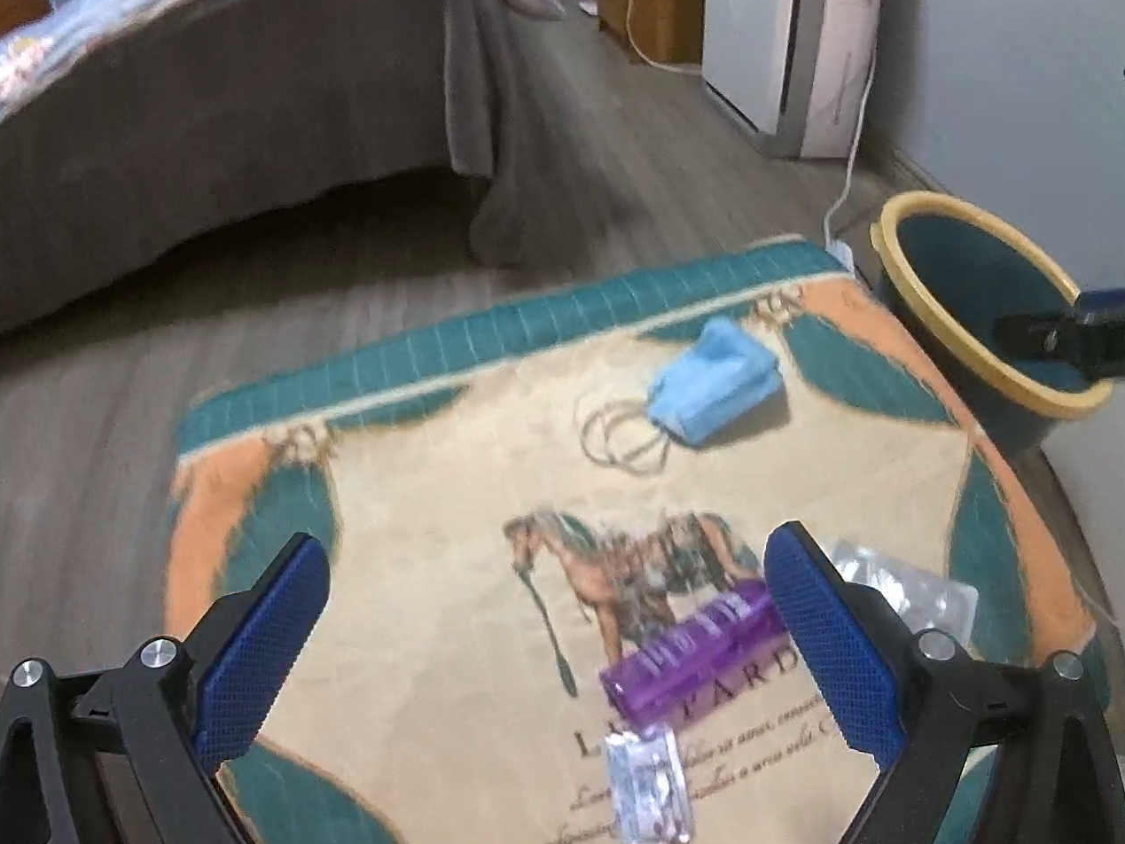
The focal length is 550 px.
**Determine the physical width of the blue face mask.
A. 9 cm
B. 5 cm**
B.

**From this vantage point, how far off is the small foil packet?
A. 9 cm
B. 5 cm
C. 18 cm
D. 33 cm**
C.

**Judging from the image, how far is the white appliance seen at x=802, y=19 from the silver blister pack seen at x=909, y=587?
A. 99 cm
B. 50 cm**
A.

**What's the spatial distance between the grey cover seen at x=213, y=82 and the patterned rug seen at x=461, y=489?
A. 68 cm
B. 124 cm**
A.

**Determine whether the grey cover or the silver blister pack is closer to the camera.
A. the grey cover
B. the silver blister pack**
B.

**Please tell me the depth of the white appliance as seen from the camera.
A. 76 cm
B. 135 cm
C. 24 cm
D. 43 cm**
A.

